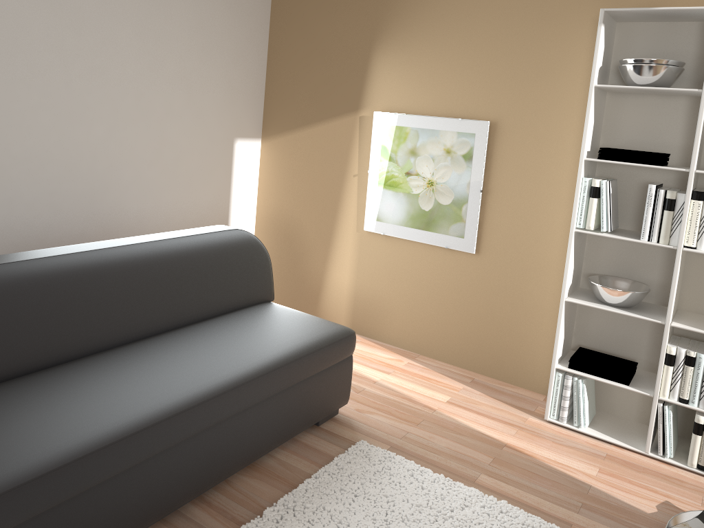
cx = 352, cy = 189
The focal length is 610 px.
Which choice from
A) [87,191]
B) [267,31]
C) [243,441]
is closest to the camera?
[243,441]

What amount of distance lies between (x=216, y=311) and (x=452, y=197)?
161cm

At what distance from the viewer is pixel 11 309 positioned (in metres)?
2.23

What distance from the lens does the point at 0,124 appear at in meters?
3.04

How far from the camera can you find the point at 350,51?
4.17 metres

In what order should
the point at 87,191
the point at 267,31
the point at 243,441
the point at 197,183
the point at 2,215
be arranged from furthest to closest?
1. the point at 267,31
2. the point at 197,183
3. the point at 87,191
4. the point at 2,215
5. the point at 243,441

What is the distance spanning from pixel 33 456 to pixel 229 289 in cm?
141

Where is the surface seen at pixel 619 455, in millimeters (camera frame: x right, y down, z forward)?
(1307, 1300, 2954)

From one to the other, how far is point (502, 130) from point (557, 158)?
1.21ft

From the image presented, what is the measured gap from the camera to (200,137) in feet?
13.6

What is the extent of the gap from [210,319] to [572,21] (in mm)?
2502

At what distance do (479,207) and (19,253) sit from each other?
2461 millimetres

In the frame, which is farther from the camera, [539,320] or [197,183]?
[197,183]

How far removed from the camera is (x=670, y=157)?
10.2 ft

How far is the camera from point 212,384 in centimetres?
228

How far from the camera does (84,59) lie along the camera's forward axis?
337 centimetres

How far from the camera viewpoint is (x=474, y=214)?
12.2 feet

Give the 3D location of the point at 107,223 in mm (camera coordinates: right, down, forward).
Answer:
(-1471, 208, 3643)

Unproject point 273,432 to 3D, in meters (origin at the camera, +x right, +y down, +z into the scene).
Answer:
(-0.34, 1.05, 2.60)

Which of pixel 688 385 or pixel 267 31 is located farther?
pixel 267 31

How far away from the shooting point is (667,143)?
312 cm

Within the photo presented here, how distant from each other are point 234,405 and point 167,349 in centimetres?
43

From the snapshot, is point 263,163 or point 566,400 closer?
point 566,400
